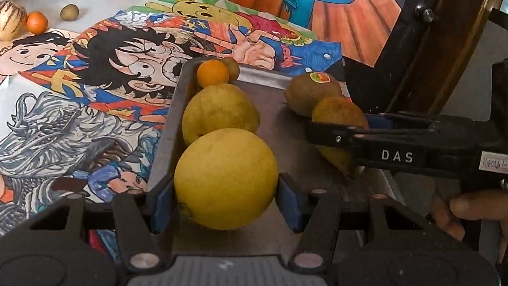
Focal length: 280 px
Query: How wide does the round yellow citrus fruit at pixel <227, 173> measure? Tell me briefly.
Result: Best guess: 4.9 cm.
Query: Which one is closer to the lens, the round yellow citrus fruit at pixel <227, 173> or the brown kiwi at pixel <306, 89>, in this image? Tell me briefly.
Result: The round yellow citrus fruit, I think.
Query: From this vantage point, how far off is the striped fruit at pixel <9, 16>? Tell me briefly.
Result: 24.2 cm or so.
